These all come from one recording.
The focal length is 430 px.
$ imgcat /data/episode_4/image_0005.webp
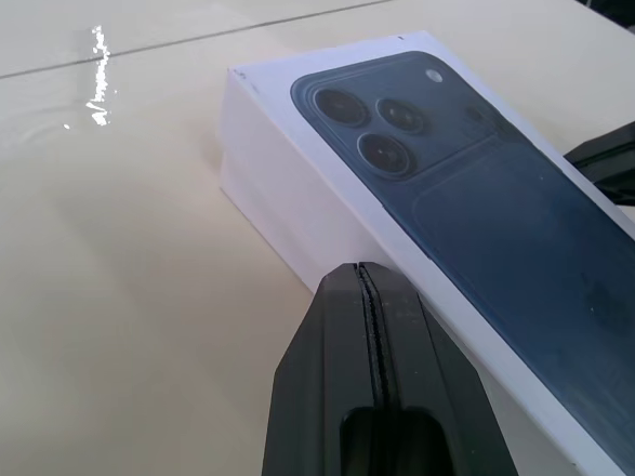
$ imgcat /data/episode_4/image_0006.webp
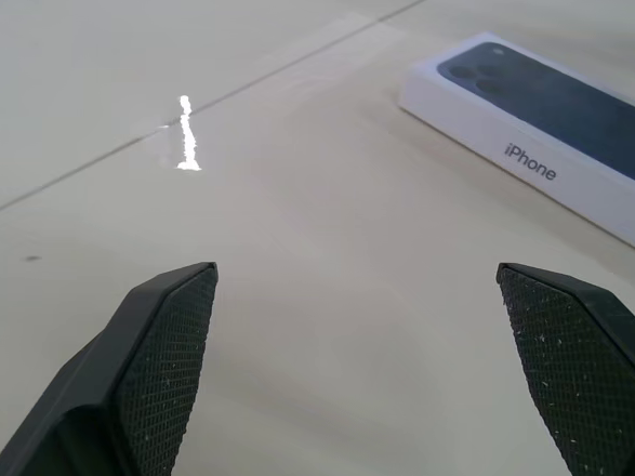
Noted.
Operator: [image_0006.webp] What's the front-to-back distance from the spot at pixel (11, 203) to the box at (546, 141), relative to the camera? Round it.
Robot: 3 cm
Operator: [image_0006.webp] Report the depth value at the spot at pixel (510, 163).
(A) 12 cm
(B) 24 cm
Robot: (B) 24 cm
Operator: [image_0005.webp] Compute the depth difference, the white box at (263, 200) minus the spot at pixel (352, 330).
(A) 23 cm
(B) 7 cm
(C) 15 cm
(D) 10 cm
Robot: (B) 7 cm
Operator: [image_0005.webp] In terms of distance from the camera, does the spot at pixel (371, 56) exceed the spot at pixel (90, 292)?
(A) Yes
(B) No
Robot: (A) Yes
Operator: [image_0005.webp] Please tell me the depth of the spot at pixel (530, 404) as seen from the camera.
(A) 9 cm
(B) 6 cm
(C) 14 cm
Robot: (A) 9 cm
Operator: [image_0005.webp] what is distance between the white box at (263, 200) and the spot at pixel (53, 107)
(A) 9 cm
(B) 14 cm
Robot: (A) 9 cm
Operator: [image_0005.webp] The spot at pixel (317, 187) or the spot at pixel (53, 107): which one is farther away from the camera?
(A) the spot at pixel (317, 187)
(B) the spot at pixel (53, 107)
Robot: (B) the spot at pixel (53, 107)
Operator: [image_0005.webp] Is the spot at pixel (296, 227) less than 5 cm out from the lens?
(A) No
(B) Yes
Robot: (A) No
